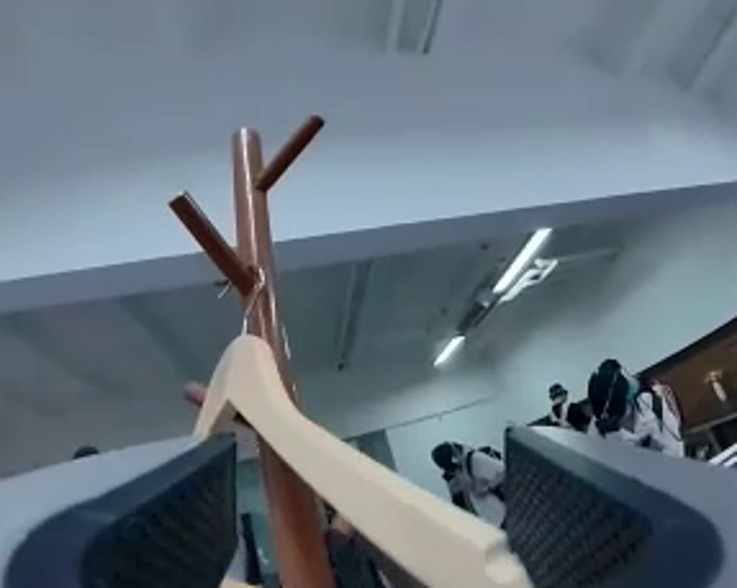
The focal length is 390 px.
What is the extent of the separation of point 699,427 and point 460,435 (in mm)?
3277

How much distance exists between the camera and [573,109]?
199.2 centimetres

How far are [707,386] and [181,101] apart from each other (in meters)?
5.114

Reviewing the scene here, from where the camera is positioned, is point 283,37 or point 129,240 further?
point 283,37

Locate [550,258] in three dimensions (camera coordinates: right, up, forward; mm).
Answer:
(1897, 349, 3805)

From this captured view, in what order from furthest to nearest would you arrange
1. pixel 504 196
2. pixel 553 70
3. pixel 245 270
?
pixel 553 70 > pixel 504 196 > pixel 245 270

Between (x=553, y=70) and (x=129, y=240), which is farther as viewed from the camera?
(x=553, y=70)

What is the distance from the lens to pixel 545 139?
5.911 feet

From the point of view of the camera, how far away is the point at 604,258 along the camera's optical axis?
4.197 meters

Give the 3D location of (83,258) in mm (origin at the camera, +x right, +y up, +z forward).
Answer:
(-996, 105, 1174)

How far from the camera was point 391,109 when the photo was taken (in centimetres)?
177.4

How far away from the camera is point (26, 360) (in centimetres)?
405.0

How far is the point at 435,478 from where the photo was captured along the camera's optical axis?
17.931ft

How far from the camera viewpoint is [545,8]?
6.469 feet

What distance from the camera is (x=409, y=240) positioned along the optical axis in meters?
1.513

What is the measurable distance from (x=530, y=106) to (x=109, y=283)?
2224mm

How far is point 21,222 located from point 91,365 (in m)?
4.324

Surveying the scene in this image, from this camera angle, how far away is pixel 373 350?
6113mm

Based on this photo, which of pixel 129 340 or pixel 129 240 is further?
pixel 129 340

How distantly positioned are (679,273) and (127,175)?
15.023 ft

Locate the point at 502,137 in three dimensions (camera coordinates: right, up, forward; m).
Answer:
(0.667, 0.768, 1.763)

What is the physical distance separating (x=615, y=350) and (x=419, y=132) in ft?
13.472

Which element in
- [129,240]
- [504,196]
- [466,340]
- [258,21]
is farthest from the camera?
[466,340]
